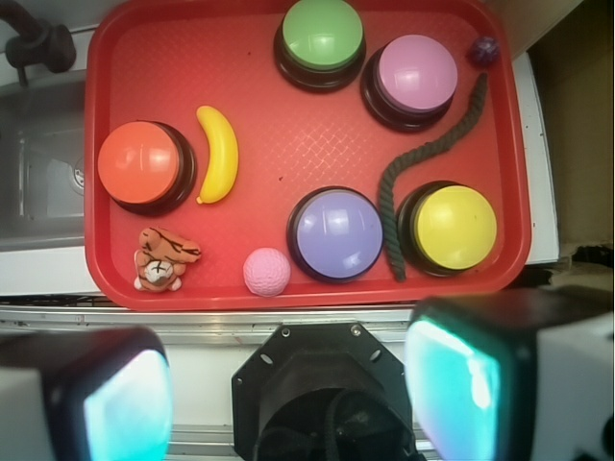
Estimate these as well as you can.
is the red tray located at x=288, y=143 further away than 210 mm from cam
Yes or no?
Yes
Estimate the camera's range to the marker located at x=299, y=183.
This image doesn't seem to have a marker in it.
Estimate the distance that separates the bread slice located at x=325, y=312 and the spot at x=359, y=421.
This image doesn't seem to have a bread slice in it.
